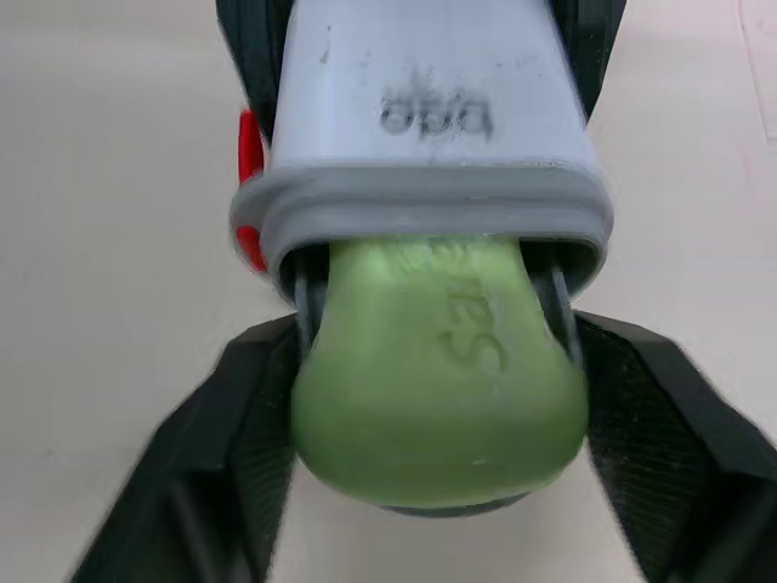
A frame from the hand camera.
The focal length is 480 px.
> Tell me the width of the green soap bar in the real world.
In reality, the green soap bar is 0.045 metres wide.
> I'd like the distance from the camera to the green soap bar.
The depth of the green soap bar is 0.069 metres.
